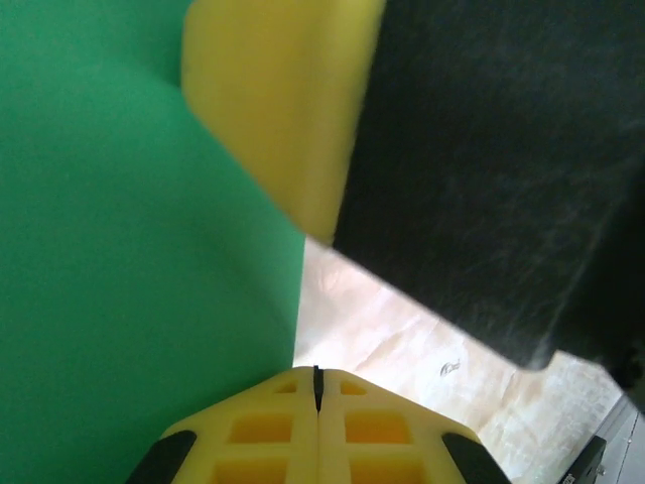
Q: tool tip to the green sheet located at [151, 266], distance please
A: 1.9in.
